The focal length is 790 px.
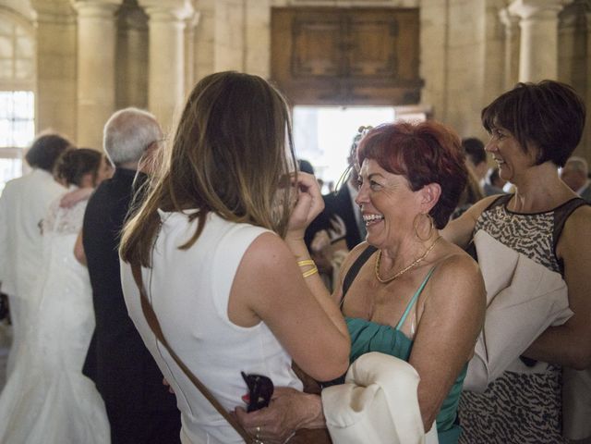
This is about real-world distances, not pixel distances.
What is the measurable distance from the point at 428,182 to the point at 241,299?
0.82 metres

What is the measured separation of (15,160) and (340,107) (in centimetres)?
533

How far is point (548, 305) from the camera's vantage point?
99.3 inches

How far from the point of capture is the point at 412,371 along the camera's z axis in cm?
182

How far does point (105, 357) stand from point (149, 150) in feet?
3.22

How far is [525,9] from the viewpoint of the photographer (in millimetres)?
10250

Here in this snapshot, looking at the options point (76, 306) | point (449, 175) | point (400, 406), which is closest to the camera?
point (400, 406)

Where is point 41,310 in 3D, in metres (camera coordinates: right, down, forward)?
(-1.52, 0.53, 4.74)

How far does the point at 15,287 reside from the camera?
6.20 meters

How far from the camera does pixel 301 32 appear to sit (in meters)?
12.1

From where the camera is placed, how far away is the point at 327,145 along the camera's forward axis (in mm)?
14375

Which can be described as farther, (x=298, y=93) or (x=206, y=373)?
(x=298, y=93)

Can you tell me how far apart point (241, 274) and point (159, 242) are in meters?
0.26

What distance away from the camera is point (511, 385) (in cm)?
288

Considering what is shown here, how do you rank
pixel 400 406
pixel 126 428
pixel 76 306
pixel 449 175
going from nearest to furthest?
pixel 400 406
pixel 449 175
pixel 126 428
pixel 76 306

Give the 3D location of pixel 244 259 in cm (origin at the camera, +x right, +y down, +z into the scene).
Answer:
(-11, 8, 172)

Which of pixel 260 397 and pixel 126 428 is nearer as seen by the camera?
pixel 260 397

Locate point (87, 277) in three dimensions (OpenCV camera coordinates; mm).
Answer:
(-1245, 334, 4750)

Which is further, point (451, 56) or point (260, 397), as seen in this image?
point (451, 56)

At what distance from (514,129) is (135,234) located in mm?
1550

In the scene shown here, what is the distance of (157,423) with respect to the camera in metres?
3.54

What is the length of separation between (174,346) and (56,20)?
10044 millimetres

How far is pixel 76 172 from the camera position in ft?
16.8
